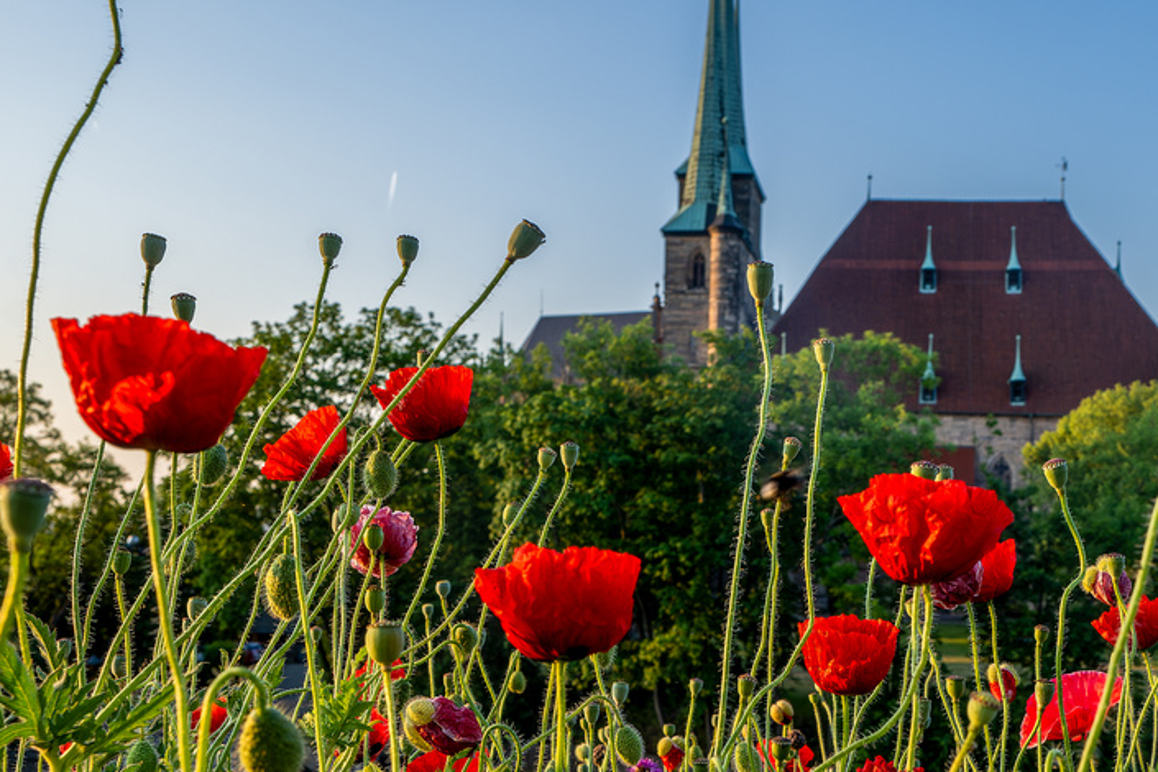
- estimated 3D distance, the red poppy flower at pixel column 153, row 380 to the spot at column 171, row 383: 0.7cm.
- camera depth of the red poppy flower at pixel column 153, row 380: 54.3cm.
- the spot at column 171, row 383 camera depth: 54.3cm.
